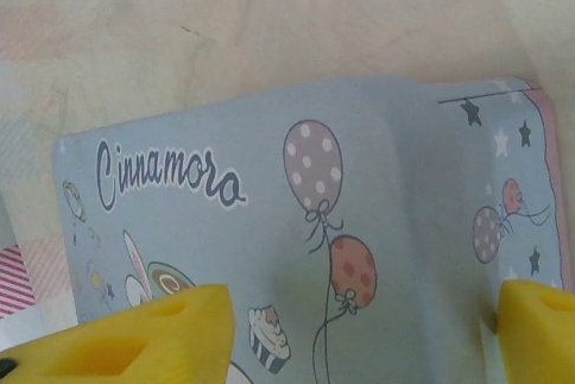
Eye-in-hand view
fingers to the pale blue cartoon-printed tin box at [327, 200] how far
23 millimetres
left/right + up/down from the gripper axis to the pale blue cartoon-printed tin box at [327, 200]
left by 7 millimetres; up by 20 millimetres
